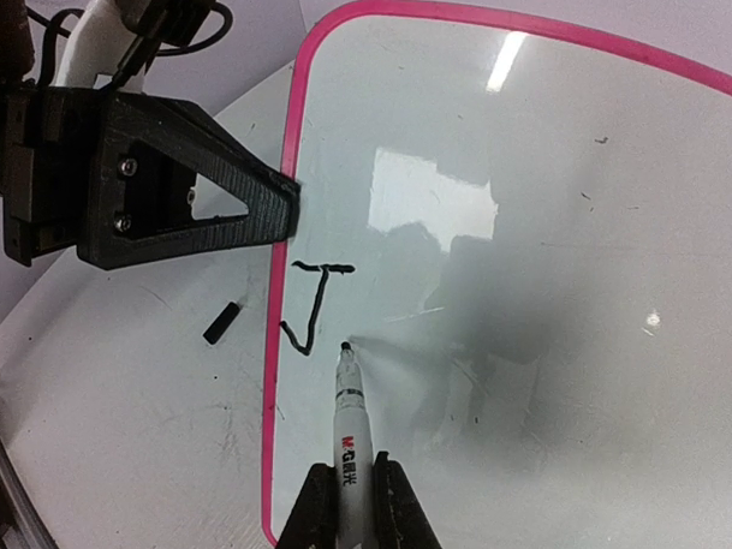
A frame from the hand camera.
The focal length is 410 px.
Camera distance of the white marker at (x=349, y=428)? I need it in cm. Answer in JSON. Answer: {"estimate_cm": 10}
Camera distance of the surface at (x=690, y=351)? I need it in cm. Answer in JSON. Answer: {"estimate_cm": 11}
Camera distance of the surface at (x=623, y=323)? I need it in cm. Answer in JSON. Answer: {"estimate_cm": 12}
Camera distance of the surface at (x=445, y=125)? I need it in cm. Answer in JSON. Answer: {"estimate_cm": 11}
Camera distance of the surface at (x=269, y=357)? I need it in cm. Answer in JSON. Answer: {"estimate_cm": 16}
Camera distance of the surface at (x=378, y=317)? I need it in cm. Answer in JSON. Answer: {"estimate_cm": 14}
